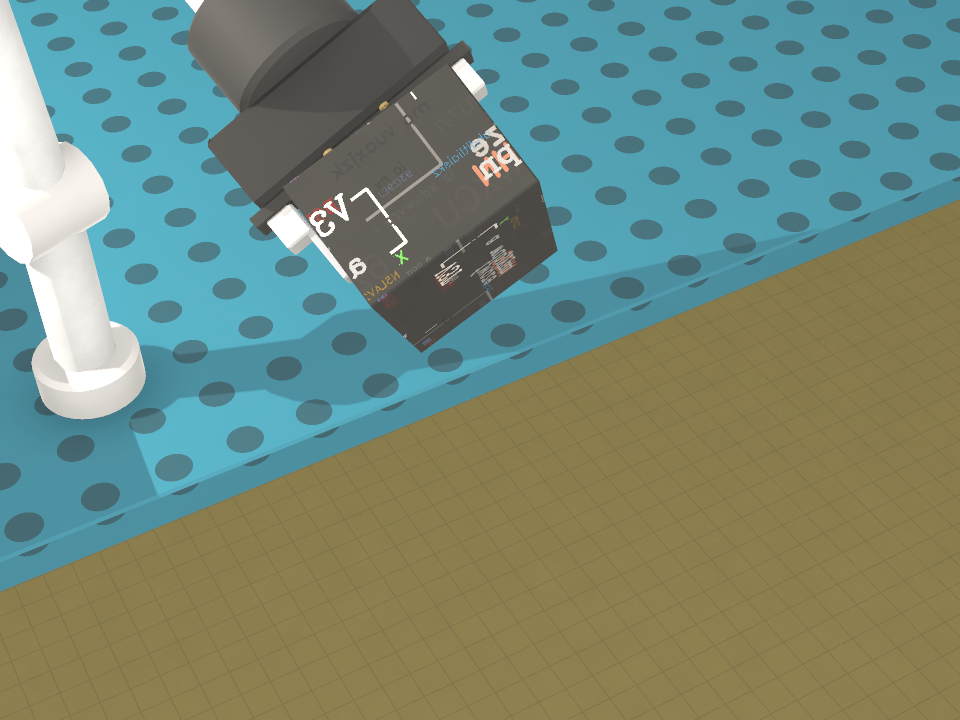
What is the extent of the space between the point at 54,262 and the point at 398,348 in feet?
0.852

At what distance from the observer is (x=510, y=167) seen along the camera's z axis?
64.1 centimetres

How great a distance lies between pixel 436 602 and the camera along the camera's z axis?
192.3cm

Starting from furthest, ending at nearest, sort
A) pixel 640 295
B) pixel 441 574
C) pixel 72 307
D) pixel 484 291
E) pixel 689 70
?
pixel 441 574
pixel 689 70
pixel 640 295
pixel 72 307
pixel 484 291

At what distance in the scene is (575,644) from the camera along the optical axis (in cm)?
186.9

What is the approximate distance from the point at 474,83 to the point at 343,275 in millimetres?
108

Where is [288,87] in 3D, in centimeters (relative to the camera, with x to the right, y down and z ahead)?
(-8.9, -12.7, 72.1)

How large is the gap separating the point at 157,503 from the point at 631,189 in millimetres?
479

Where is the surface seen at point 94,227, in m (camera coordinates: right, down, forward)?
(-0.315, -0.108, 1.261)

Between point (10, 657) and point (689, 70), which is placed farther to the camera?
point (10, 657)

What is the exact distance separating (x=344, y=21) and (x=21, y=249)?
0.369 m

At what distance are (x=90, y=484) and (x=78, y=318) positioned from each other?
11.3cm

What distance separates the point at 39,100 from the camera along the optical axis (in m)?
0.962

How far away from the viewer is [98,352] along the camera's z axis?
1.078 meters

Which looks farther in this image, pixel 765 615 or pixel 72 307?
pixel 765 615

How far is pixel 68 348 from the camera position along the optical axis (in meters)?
1.067

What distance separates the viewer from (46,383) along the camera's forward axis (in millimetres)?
1079

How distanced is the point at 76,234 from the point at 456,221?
1.488 ft

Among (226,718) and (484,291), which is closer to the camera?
(484,291)

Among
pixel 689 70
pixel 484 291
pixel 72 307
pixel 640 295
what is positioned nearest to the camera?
pixel 484 291

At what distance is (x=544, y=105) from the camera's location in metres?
1.372

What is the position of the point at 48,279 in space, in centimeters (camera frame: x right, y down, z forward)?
(-28.7, -5.4, 102.5)

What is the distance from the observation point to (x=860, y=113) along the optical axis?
4.424 feet
